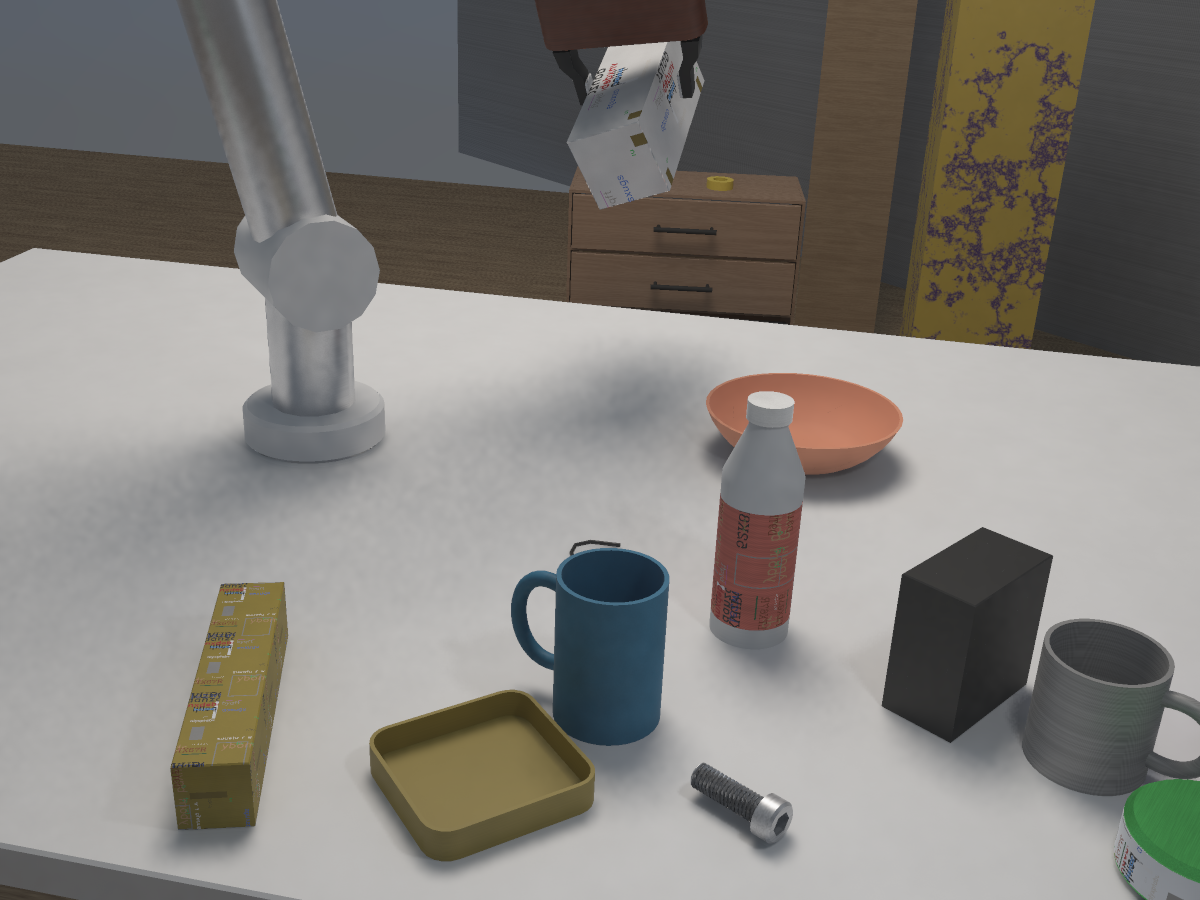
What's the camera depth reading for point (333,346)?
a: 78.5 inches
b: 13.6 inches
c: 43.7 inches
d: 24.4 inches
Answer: c
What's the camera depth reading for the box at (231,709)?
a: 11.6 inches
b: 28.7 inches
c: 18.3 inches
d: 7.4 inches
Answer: b
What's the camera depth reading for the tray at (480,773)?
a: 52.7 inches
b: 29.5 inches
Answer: b
